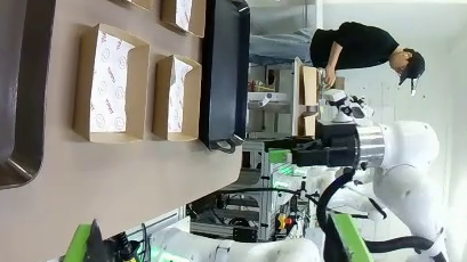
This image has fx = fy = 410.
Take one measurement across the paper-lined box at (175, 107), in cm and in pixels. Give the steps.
Real size: about 15.2 cm
Edges: (174, 140), (179, 56)
Apparent size = sqrt((179 - 174)^2 + (140 - 56)^2) = 84 px
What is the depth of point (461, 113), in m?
3.947
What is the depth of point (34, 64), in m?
0.388
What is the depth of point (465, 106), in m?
3.871
